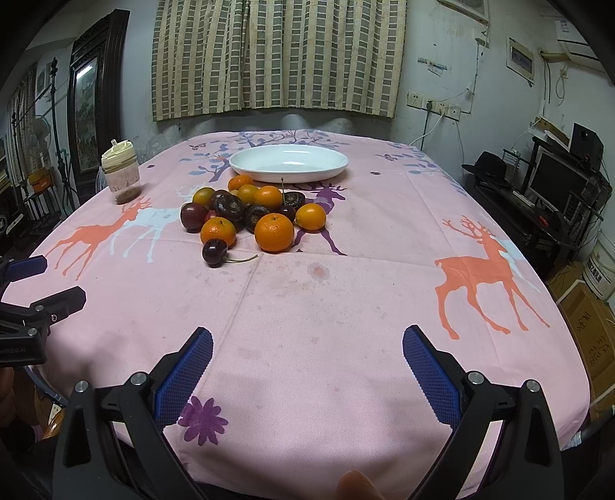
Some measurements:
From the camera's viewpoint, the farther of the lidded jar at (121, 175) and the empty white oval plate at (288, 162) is the empty white oval plate.
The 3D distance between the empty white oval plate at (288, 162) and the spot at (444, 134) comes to 1.128 m.
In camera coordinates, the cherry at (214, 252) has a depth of 0.232 m.
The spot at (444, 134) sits 1.073 m from the camera.
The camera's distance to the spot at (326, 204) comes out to 0.364 m.
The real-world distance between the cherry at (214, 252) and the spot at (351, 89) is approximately 1.089 m.
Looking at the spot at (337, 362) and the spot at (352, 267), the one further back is the spot at (352, 267).
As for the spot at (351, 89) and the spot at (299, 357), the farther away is the spot at (351, 89).
